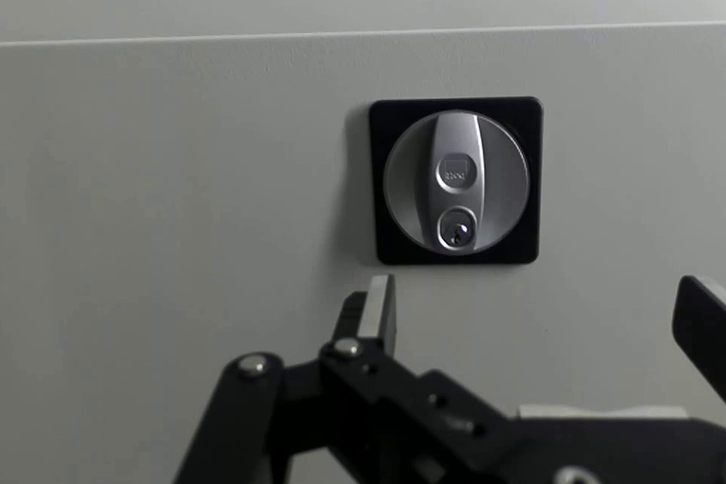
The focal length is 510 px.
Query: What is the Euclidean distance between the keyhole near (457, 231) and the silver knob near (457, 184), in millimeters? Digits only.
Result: 25
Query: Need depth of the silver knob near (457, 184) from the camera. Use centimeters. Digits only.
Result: 27.3
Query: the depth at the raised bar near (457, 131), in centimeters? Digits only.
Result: 27.1
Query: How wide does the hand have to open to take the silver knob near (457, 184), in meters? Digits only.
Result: 0.078
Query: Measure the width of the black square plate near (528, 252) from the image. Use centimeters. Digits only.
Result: 9.3
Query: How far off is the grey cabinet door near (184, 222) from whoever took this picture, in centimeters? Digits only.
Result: 30.0
